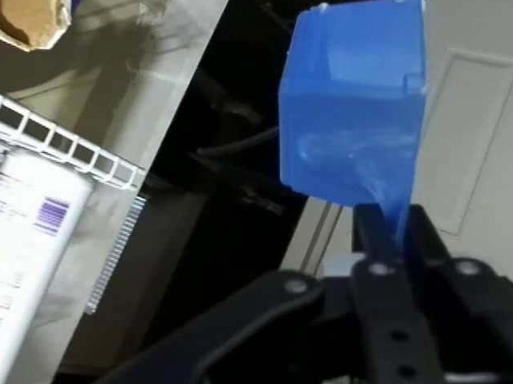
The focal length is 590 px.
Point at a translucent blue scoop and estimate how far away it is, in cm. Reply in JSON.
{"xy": [351, 94], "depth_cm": 16.0}
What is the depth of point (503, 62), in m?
1.567
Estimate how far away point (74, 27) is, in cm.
82.7
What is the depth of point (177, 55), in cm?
98.8
